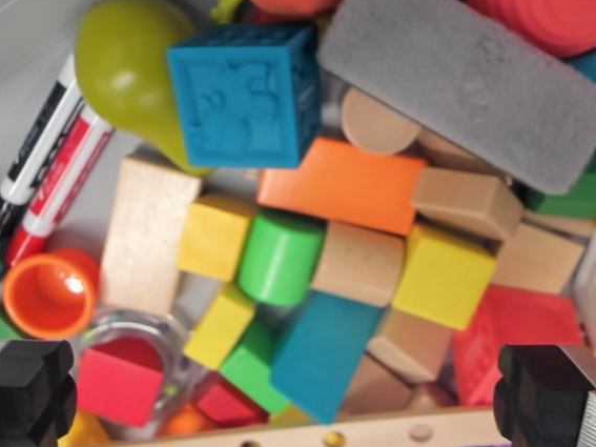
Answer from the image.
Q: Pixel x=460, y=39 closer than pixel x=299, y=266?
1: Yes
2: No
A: 1
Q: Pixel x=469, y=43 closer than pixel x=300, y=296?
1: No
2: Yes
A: 2
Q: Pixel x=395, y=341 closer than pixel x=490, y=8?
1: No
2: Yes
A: 1
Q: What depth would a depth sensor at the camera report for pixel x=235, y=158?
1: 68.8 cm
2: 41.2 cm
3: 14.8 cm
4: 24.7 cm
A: 4
